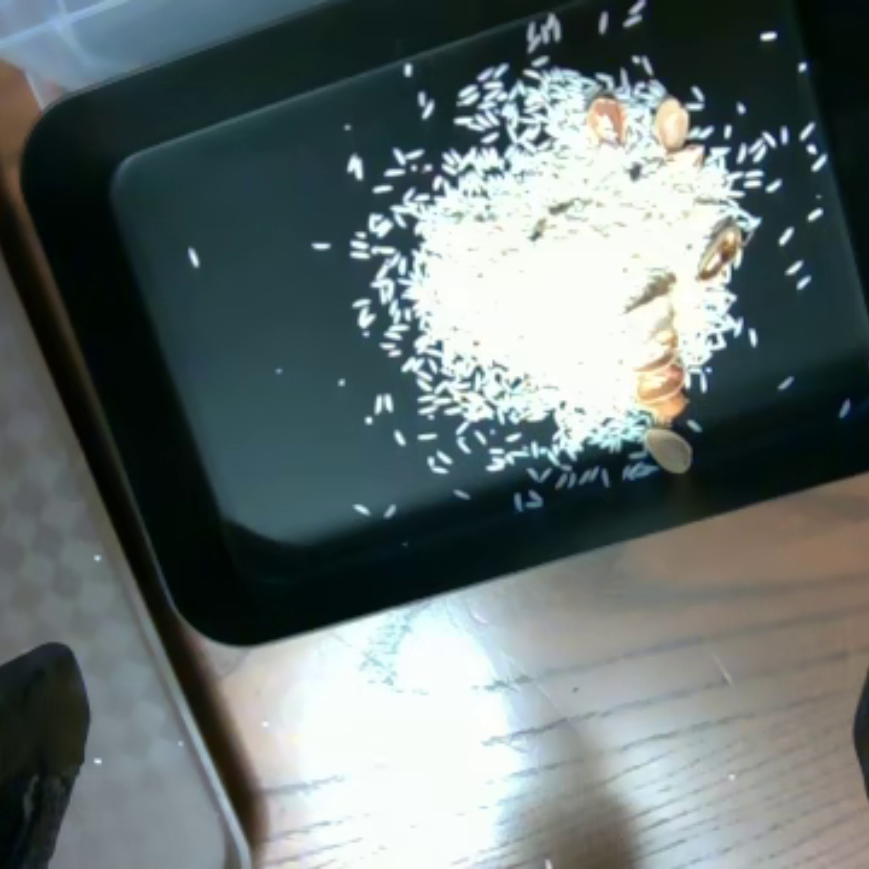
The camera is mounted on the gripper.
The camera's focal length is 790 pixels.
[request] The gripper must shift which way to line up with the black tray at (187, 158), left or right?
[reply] To bring the tool in line with the black tray at (187, 158), nudge it left.
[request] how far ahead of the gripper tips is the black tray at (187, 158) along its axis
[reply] Looking down the gripper's axis, the fingertips are behind the black tray at (187, 158) by 224 mm.
